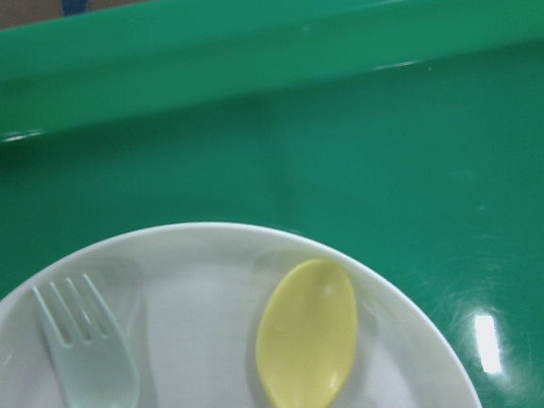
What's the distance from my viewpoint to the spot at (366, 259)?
Estimated at 160 millimeters.

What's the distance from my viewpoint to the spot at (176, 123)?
Estimated at 154 millimeters.

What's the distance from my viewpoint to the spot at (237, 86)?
Estimated at 150 millimeters.

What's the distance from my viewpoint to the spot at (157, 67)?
Estimated at 134 millimeters.

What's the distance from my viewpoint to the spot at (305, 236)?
Estimated at 159 millimeters.

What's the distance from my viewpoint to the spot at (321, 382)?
Estimated at 144 millimeters.

